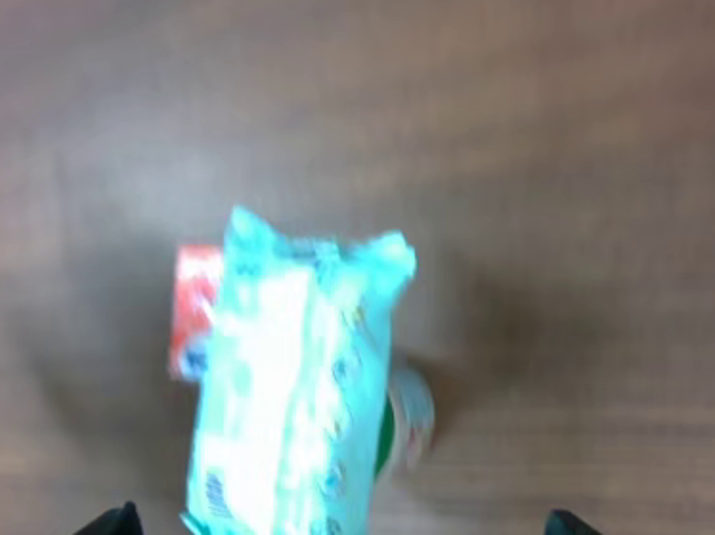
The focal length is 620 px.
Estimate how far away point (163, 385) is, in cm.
38.1
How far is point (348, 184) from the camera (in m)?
0.335
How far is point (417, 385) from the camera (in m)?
0.298
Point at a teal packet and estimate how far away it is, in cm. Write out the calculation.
Position in the image: (310, 291)
Endpoints: (203, 380), (383, 406)
Size in the image = sqrt((383 - 203)**2 + (406 - 380)**2) = 182 px
True size ~ 6.7 cm
Distance = focal length * true size / size in the image = 620 * 6.7 / 182 = 22.8 cm
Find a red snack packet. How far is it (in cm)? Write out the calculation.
Position in the image: (199, 258)
Endpoints: (190, 381), (201, 245)
Size in the image = sqrt((201 - 190)**2 + (381 - 245)**2) = 136 px
True size ~ 7.4 cm
Distance = focal length * true size / size in the image = 620 * 7.4 / 136 = 33.7 cm
